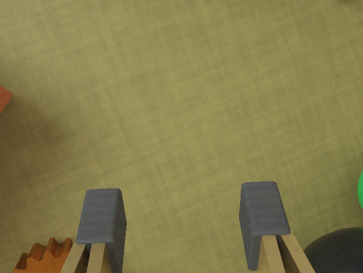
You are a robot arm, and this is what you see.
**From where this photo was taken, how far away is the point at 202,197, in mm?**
213mm

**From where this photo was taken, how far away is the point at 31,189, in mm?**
197mm

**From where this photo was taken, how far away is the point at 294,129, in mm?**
220mm

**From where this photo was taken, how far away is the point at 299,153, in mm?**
222mm

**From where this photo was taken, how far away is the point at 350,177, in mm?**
229mm

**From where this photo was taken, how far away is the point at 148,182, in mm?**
207mm

